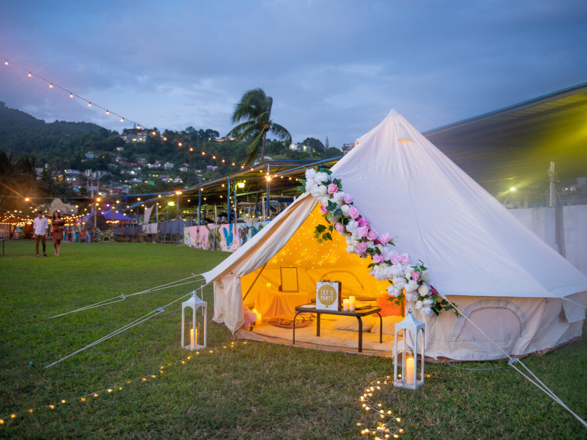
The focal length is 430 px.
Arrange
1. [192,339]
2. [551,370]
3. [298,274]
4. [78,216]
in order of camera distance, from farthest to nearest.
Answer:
[78,216] > [298,274] > [192,339] > [551,370]

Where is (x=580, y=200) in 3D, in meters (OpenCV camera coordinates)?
(7.28, -0.50, 10.80)

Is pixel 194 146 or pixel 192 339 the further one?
pixel 194 146

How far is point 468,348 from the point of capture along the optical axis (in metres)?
3.90

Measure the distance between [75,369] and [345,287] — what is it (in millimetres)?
4242

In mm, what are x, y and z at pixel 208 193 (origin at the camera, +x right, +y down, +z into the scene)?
(-4595, -1452, 23719)

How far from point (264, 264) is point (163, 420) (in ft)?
7.49

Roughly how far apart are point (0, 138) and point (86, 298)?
44.1 metres

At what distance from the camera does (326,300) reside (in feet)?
15.8

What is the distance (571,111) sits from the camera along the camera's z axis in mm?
8532

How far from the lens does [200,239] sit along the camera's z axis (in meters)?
22.4

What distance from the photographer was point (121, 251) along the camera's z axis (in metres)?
18.6

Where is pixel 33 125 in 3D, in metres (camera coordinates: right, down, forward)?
(-27.68, -10.13, 47.06)

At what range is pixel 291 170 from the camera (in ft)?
45.6

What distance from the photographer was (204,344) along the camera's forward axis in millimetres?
4571

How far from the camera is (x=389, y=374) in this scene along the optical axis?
373 cm

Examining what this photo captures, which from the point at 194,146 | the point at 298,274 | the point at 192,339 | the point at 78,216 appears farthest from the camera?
the point at 78,216

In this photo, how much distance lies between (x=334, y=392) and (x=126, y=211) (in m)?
43.3

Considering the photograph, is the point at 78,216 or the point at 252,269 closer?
the point at 252,269

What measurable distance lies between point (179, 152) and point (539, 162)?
56.0 feet

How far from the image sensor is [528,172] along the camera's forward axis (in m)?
15.6

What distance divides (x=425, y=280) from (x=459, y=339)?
0.65 m

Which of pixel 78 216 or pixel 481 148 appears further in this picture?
pixel 78 216
